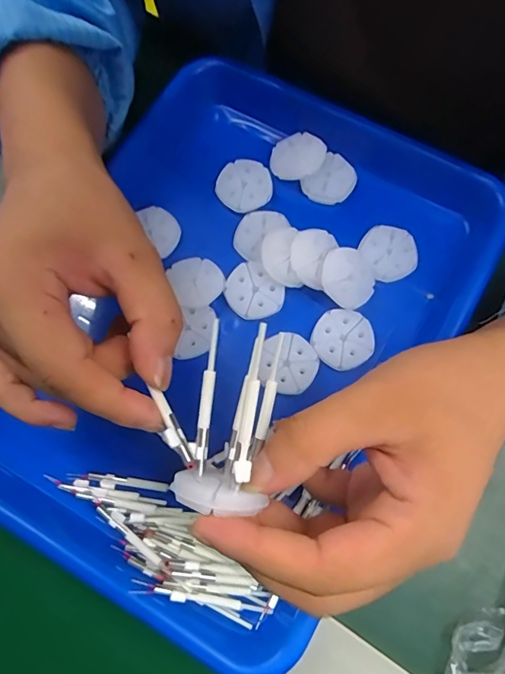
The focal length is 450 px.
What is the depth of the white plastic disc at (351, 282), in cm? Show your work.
Edges: (348, 247), (348, 309)
Actual size ≈ 4.0 cm
Size in the image = 309 - 247 = 62 px
Distance = focal length · actual size / size in the image = 450 · 4.0 / 62 = 29.0 cm
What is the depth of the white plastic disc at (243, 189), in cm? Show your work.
Edges: (215, 186), (273, 186)
Actual size ≈ 4.0 cm
Size in the image = 273 - 215 = 58 px
Distance = focal length · actual size / size in the image = 450 · 4.0 / 58 = 31.0 cm
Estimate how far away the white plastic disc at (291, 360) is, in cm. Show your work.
Edges: (290, 332), (290, 395)
Actual size ≈ 4.0 cm
Size in the image = 395 - 332 = 63 px
Distance = focal length · actual size / size in the image = 450 · 4.0 / 63 = 28.6 cm
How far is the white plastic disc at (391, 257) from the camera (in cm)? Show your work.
Edges: (358, 249), (417, 249)
Actual size ≈ 3.9 cm
Size in the image = 417 - 358 = 59 px
Distance = focal length · actual size / size in the image = 450 · 3.9 / 59 = 29.7 cm
